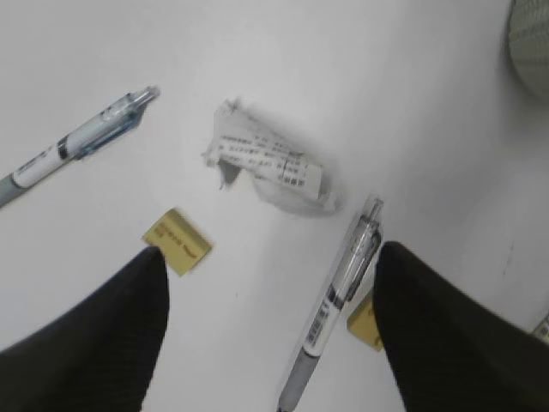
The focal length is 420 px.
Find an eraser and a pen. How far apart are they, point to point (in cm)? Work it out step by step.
Eraser: pixel (182, 244), depth ≈ 22.9 cm
Pen: pixel (123, 116), depth ≈ 22.2 cm
Difference in the image plane ≈ 7.4 cm
Depth difference = 22.9 - 22.2 = 0.7 cm
Total distance = sqrt(difference in the image plane^2 + depth difference^2) = sqrt(7.4^2 + 0.7^2) = 7.4 cm
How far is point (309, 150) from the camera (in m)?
0.22
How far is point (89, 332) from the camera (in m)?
0.08
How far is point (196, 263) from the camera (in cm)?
24.3
